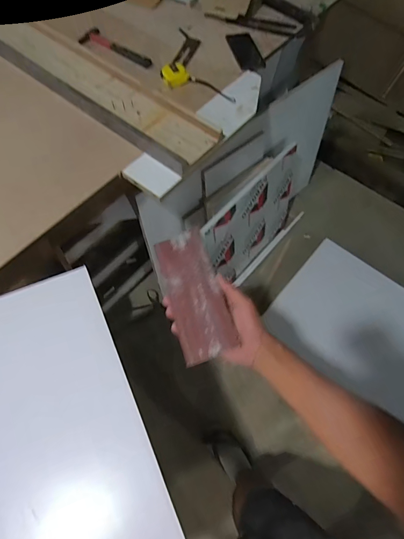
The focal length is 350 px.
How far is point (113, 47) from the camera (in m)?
1.04
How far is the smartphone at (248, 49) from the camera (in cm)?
109.0
